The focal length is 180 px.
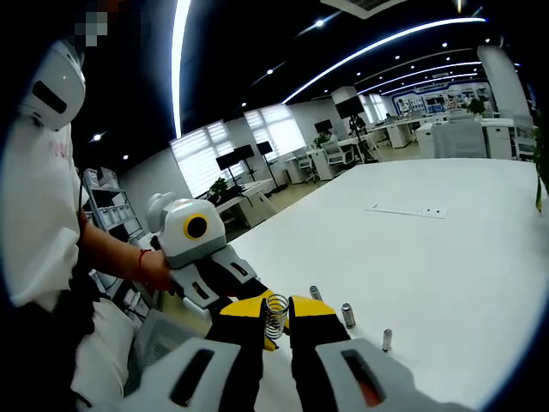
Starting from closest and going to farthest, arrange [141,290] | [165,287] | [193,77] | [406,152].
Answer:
[165,287] < [141,290] < [193,77] < [406,152]

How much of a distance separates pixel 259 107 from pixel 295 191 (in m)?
2.940

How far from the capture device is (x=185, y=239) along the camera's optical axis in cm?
17.1

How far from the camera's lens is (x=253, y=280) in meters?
0.182

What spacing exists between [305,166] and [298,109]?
2502 mm

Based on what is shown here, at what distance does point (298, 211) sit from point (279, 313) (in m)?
0.762

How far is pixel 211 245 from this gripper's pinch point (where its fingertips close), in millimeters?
114

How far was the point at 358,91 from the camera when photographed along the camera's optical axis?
519.8cm

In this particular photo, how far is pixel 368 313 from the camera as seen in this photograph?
24.8 centimetres

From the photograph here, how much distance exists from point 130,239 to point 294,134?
5.252 meters

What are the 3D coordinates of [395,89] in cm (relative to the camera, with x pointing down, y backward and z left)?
(-502.1, -492.7, -477.7)

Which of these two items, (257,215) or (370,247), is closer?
(370,247)

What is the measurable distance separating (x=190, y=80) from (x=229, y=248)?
3.697 metres

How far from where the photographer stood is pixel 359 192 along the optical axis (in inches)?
29.39

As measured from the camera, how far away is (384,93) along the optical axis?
17.663 ft

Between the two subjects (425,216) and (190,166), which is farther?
(190,166)

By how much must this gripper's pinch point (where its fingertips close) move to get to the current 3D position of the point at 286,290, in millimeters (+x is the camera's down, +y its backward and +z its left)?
(121, -272, -15)

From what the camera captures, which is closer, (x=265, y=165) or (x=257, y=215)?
(x=257, y=215)

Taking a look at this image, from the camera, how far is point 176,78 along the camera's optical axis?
5.276ft

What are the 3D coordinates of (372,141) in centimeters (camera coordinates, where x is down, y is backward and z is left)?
(-173.3, -371.6, -229.7)

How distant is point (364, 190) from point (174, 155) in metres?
4.675

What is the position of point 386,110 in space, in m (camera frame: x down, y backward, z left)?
(-4.292, -5.688, -4.546)

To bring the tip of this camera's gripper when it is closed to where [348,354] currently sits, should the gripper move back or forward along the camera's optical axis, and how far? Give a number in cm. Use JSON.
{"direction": "back", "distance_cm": 7.7}

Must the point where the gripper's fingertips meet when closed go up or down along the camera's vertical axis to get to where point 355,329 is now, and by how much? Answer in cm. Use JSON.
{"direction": "down", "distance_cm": 13.0}

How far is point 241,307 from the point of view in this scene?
87 millimetres

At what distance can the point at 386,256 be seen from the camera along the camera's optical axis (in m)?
0.349

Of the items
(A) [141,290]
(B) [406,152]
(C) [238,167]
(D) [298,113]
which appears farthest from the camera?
(D) [298,113]
